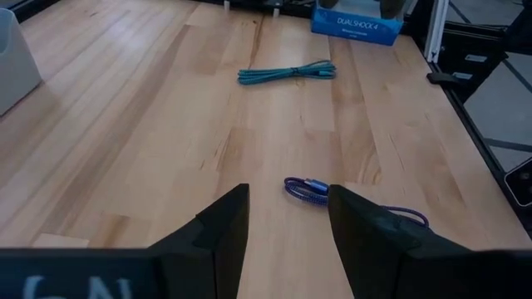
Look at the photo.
The white bin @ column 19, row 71 is the target. How far do I shift sideways and vertically to align in inches? Format: JSON Count right and up as positive. Answer: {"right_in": -12.3, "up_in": 1.5}
how much further does the gripper need to advance to be level with the white bin
Give it in inches. Format: JSON Answer: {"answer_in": 9.4}
